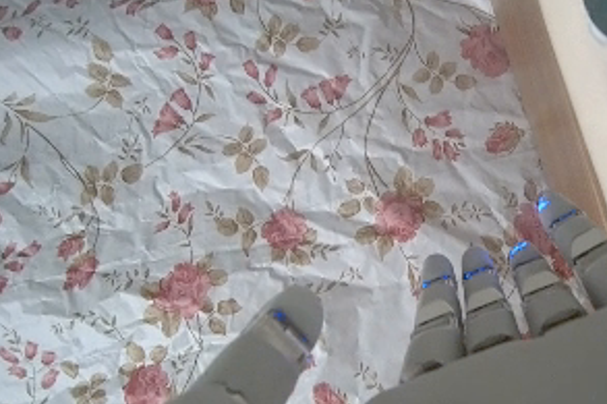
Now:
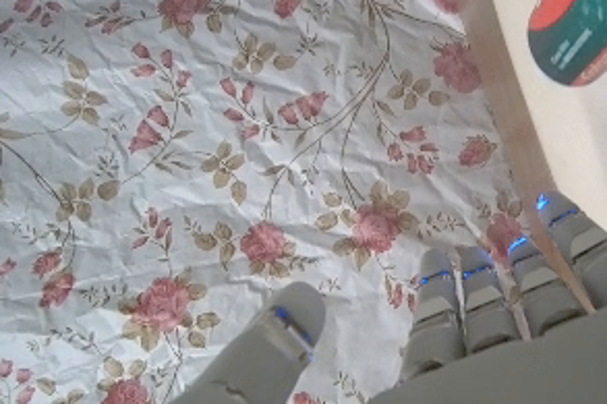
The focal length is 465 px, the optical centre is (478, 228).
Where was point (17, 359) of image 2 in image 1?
[42, 341]
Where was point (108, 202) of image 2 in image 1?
[131, 185]
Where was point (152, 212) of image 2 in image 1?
[174, 196]
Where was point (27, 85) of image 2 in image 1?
[54, 67]
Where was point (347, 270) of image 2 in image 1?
[369, 259]
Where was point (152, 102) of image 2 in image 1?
[175, 85]
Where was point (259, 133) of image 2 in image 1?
[282, 117]
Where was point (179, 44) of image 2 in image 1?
[202, 25]
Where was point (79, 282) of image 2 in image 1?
[103, 266]
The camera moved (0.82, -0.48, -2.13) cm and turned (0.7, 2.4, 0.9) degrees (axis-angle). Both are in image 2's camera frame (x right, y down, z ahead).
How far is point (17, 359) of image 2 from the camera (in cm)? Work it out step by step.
Match in image 1: (42, 341)
Lens distortion: small, but non-square pixels can throw off triangulation
Estimated depth ≈ 49.8 cm
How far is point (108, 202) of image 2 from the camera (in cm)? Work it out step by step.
Match in image 1: (131, 185)
Lens distortion: small
Corrected for the turn = (131, 185) rotated by (-0.7, -2.4, -0.9) degrees = (99, 195)
Parallax in x = 99 − 108 = -9 px, too small to triangulate
Estimated depth ≈ 52.3 cm
